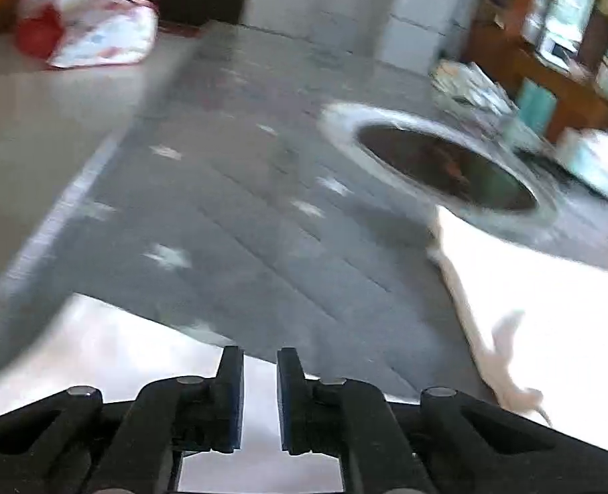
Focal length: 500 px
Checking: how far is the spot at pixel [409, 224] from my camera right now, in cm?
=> 39.6 centimeters
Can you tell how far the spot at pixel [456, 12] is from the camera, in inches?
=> 157.9 inches
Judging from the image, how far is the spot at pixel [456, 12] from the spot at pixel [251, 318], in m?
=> 4.556 meters
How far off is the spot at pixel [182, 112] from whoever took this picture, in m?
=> 0.477 meters
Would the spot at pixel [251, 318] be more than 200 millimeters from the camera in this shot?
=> yes
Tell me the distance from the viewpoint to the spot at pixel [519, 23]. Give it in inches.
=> 144.6 inches
